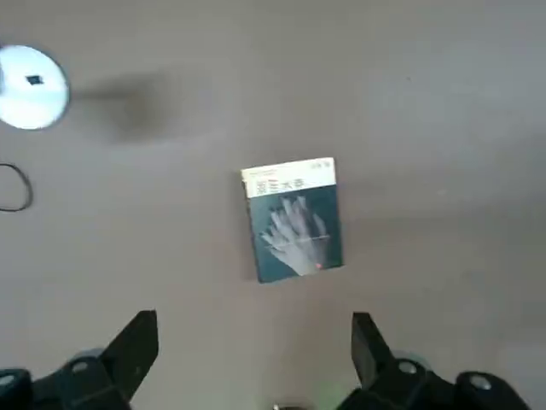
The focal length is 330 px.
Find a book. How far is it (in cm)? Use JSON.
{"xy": [291, 196], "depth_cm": 59.4}
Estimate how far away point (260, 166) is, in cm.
61.1
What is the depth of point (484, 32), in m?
0.574
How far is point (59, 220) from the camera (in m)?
0.621
